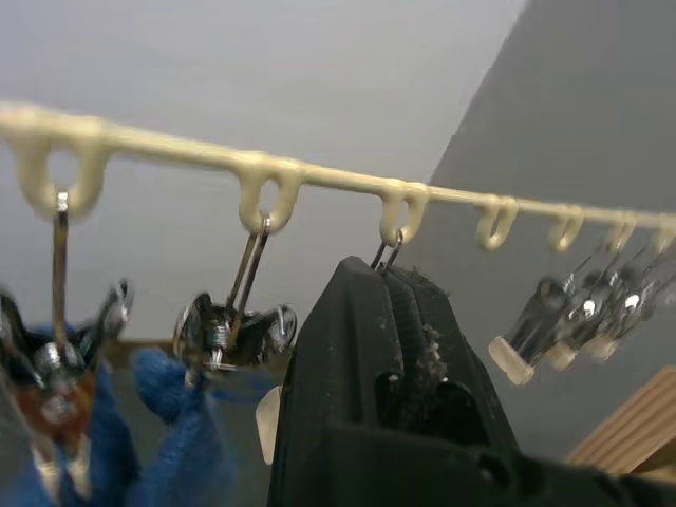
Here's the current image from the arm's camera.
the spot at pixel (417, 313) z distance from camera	76 mm
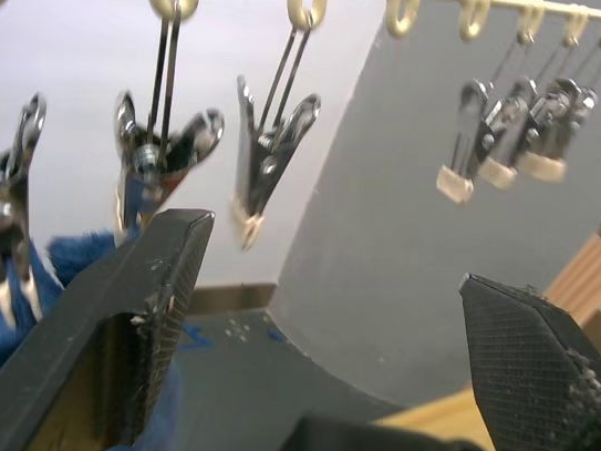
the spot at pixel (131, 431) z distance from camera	69 mm
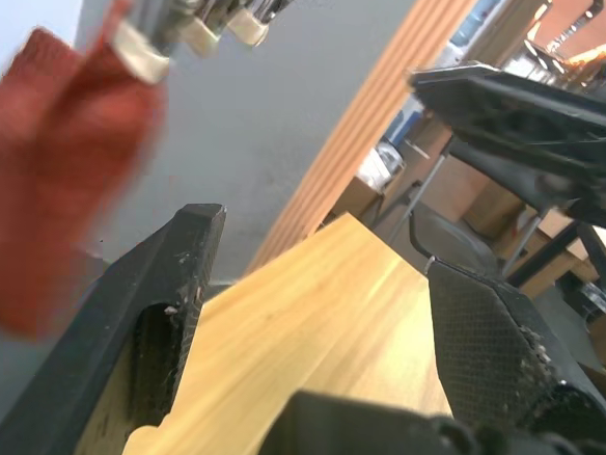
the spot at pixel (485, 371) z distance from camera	74 mm
